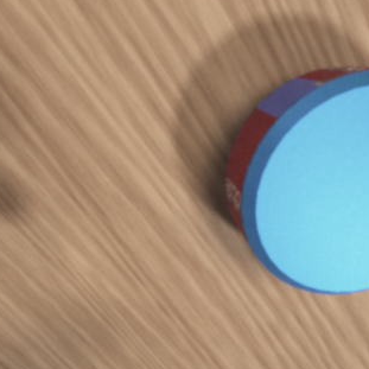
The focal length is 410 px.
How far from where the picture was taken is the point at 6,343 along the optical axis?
0.620 ft

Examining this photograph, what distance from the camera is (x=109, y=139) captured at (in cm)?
16.6

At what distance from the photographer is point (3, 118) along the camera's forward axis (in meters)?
0.16

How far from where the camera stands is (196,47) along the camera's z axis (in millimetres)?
160

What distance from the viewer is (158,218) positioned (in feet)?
0.59

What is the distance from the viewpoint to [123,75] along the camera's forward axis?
0.522ft

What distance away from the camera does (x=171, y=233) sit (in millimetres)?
182

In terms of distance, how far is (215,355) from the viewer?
207 millimetres

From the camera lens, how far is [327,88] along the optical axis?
0.452 ft
